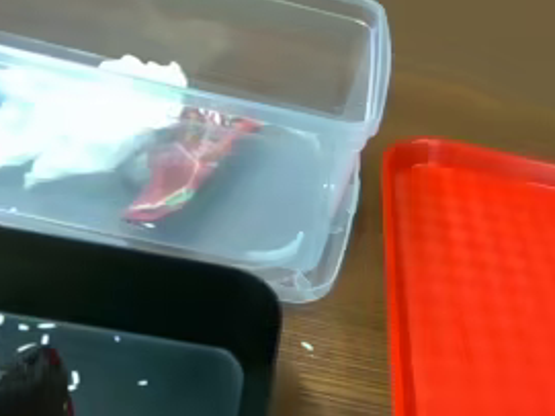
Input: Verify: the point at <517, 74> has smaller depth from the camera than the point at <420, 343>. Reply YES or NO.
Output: NO
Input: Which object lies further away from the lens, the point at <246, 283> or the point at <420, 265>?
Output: The point at <420, 265> is further away.
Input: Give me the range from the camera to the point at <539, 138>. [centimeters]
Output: 54.6 centimetres from the camera.
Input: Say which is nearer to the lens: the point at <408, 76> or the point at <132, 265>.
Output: That's the point at <132, 265>.
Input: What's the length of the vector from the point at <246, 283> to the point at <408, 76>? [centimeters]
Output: Straight line: 36.4 centimetres.
